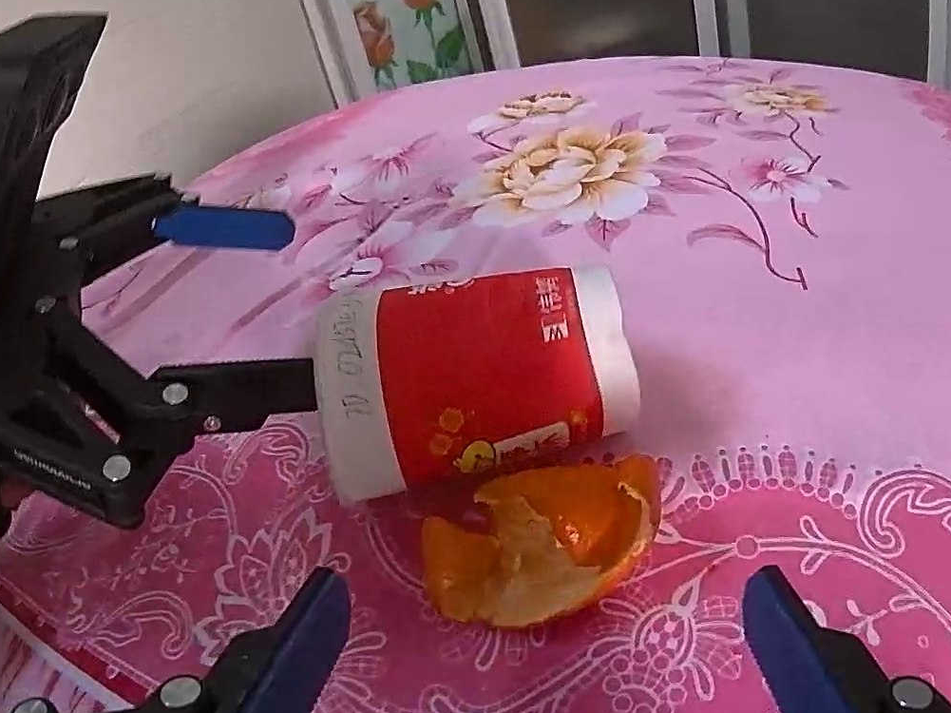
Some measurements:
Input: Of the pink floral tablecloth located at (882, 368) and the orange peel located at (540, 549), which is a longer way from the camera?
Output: The pink floral tablecloth
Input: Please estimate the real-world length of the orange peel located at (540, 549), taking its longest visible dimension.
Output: Around 2.5in
